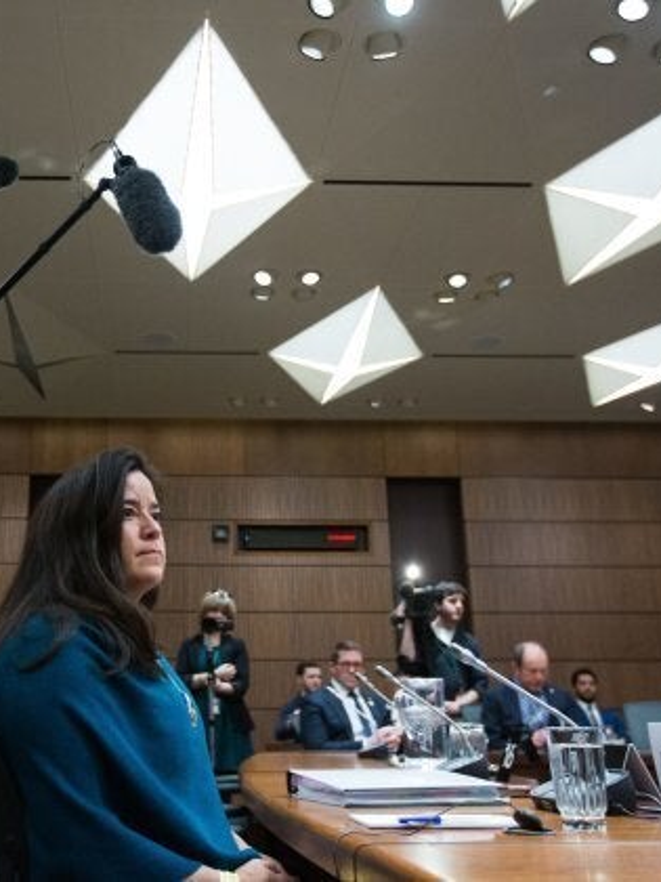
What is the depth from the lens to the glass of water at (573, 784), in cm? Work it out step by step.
Edges: (574, 726), (582, 829)
True span across the line of sight ≈ 14.8 cm
Apparent span = √((582 - 574)² + (829 - 726)²) = 103 px
Focal length ≈ 830 px
Distance from the camera = focal length × true span / apparent span = 830 × 14.8 / 103 = 119.3 cm
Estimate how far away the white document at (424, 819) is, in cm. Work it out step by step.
Edges: (353, 820), (517, 821)
True span across the line of sight ≈ 22.2 cm
Apparent span = √((517 - 353)² + (821 - 820)²) = 164 px
Distance from the camera = focal length × true span / apparent span = 830 × 22.2 / 164 = 112.4 cm
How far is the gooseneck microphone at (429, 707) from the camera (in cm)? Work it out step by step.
Edges: (377, 665), (475, 756)
True span across the line of sight ≈ 31.8 cm
Apparent span = √((475 - 377)² + (756 - 665)²) = 134 px
Distance from the camera = focal length × true span / apparent span = 830 × 31.8 / 134 = 197.0 cm
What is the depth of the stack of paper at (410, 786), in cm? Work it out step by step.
Edges: (287, 788), (503, 785)
True span across the line of sight ≈ 34.7 cm
Apparent span = √((503 - 287)² + (788 - 785)²) = 216 px
Distance from the camera = focal length × true span / apparent span = 830 × 34.7 / 216 = 133.3 cm
